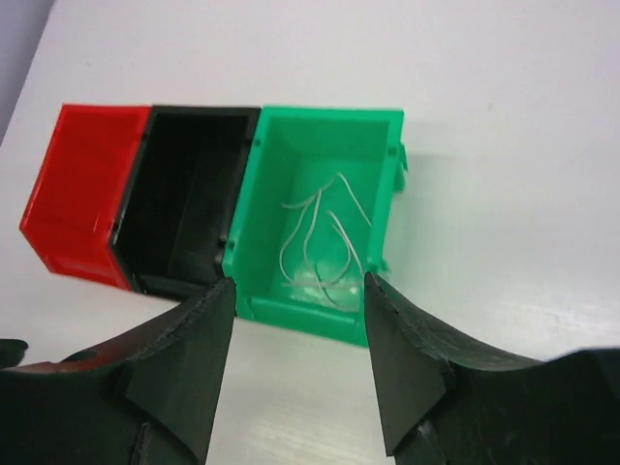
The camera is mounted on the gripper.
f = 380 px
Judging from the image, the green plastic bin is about 180 mm long.
